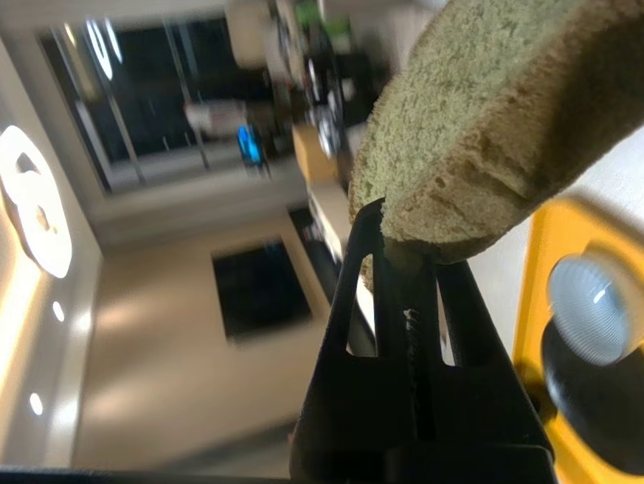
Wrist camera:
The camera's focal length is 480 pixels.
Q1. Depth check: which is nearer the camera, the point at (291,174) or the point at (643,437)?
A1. the point at (643,437)

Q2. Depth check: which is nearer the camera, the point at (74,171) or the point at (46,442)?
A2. the point at (46,442)

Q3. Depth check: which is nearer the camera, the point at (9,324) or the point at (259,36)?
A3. the point at (9,324)

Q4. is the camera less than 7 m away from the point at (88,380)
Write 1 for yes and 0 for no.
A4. 1

